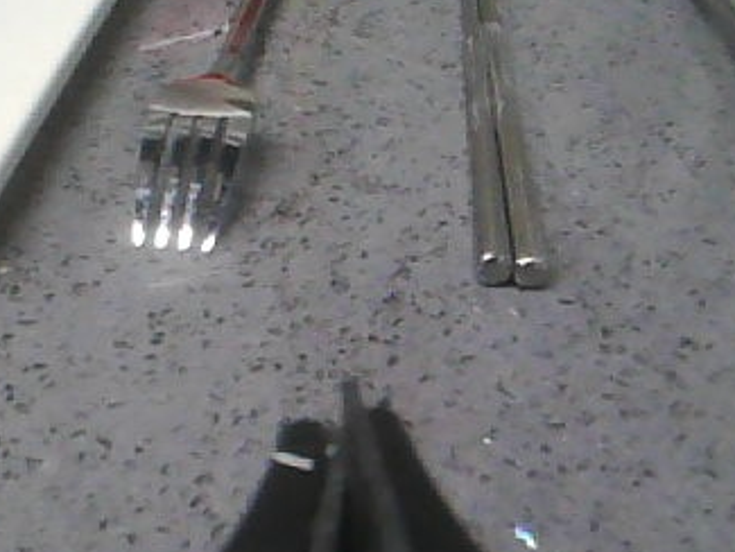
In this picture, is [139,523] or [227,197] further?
[227,197]

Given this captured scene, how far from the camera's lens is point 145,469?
183 millimetres

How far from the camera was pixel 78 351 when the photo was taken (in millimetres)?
203

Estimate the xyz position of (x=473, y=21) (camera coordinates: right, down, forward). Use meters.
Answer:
(0.031, -0.073, 0.318)

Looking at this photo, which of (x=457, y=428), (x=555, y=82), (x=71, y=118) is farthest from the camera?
(x=555, y=82)

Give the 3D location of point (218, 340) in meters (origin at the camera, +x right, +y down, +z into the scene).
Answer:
(-0.028, 0.012, 0.208)

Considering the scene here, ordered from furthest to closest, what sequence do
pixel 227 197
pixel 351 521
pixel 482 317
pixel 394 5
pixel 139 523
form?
pixel 394 5
pixel 227 197
pixel 482 317
pixel 139 523
pixel 351 521

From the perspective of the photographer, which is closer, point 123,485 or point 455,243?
point 123,485

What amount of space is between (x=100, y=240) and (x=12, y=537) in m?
0.074

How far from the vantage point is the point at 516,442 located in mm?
193

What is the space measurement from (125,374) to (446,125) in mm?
113

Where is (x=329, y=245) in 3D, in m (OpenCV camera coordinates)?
(-0.008, -0.006, 0.233)

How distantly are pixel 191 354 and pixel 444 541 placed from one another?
0.122m

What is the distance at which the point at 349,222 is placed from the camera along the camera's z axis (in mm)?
240

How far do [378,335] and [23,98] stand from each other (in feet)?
0.384

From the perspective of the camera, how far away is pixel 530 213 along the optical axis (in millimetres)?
241

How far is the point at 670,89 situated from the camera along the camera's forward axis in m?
0.296

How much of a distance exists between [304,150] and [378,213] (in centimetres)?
3.0

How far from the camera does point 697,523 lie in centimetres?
18.3

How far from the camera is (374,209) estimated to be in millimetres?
245

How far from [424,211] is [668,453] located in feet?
0.255

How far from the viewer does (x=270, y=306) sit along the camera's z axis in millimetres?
216

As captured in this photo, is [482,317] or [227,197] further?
[227,197]
